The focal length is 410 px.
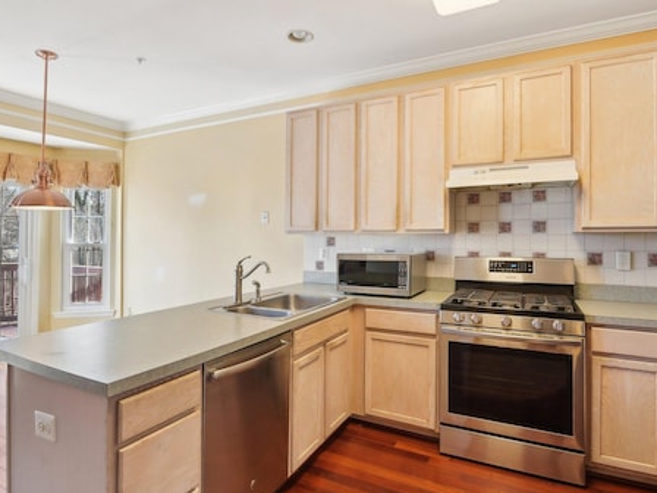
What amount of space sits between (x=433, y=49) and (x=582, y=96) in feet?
3.30

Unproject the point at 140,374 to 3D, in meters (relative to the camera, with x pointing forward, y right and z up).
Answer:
(1.26, -0.59, -0.40)

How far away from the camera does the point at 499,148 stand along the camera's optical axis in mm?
2645

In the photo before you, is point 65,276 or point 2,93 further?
point 65,276

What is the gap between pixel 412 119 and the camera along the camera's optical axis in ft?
9.52

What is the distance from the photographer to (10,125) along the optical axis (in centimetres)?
370

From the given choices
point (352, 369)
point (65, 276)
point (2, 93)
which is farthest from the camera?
point (65, 276)

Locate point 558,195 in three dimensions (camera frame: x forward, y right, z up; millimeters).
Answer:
(2777, 1507, 331)

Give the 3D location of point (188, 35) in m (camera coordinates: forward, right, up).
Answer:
(2.68, -0.92, 1.37)

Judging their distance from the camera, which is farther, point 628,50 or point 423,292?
point 423,292

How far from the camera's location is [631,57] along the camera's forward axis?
2.35m

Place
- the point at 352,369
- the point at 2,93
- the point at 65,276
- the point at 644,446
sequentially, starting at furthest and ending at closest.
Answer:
the point at 65,276
the point at 2,93
the point at 352,369
the point at 644,446

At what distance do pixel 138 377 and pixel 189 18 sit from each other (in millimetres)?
2160

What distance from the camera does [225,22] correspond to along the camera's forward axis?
2518 mm

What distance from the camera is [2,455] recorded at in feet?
7.77

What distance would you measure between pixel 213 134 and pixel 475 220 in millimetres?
2653

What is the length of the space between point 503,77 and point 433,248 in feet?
4.02

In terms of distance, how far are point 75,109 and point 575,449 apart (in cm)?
497

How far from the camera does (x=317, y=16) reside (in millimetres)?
2470

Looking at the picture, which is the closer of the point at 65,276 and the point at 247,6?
the point at 247,6

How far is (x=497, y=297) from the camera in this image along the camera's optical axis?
2.63 metres

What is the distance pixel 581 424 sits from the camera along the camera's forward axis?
2200 millimetres

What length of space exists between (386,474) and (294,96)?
2999 mm
